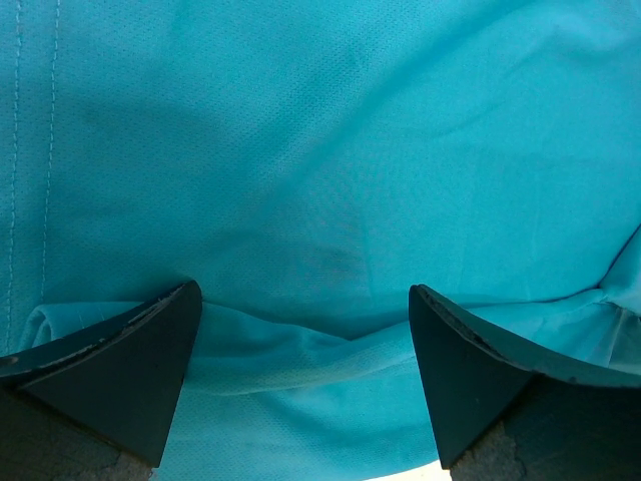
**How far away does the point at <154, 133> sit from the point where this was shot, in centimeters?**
Looks like 13.1cm.

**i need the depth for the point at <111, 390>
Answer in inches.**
Close to 3.4in.

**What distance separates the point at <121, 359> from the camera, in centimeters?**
That's 9.1cm.

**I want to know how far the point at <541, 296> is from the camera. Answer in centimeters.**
The camera is 27.9cm from the point at <541, 296>.

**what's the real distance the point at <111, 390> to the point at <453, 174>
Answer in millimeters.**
Best guess: 182mm.

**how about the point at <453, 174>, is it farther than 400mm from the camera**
No

